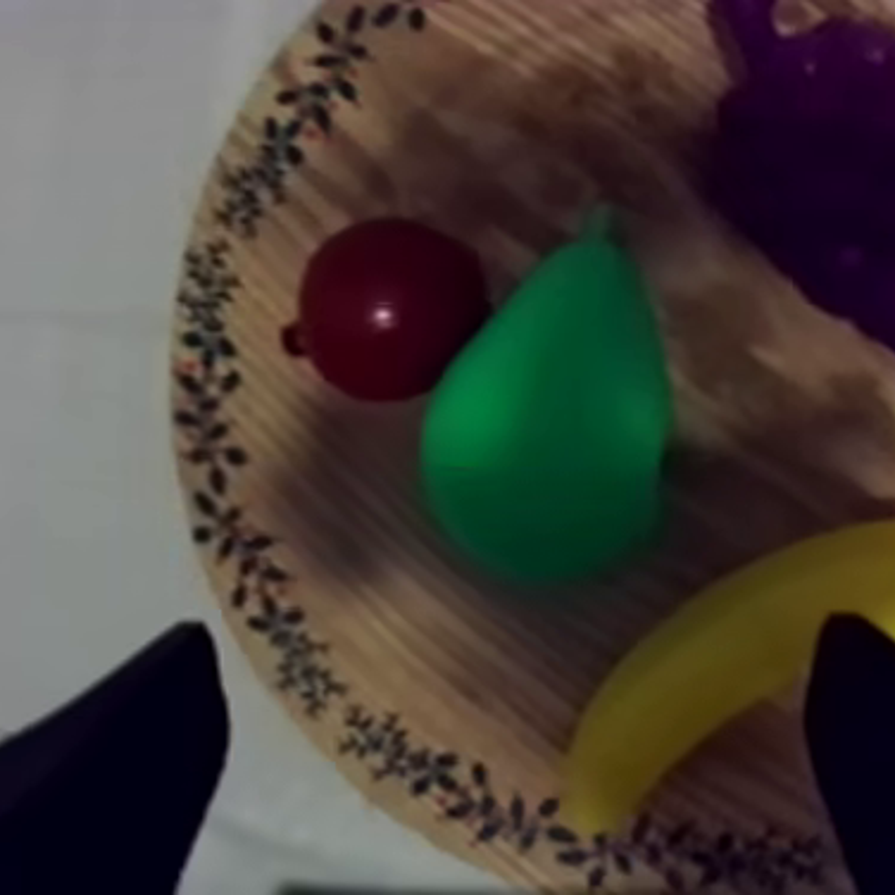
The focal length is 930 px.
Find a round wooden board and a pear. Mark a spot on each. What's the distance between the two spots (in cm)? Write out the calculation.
Round wooden board: pixel (462, 113), depth ≈ 24.4 cm
Pear: pixel (551, 415), depth ≈ 19.7 cm
Difference across the image ≈ 8.9 cm
Depth difference = 24.4 - 19.7 = 4.7 cm
Total distance = √(difference across the image² + depth difference²) = √(8.9² + 4.7²) = 10.1 cm
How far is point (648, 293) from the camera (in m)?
0.24
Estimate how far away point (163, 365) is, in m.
0.28
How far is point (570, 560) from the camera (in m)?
0.21
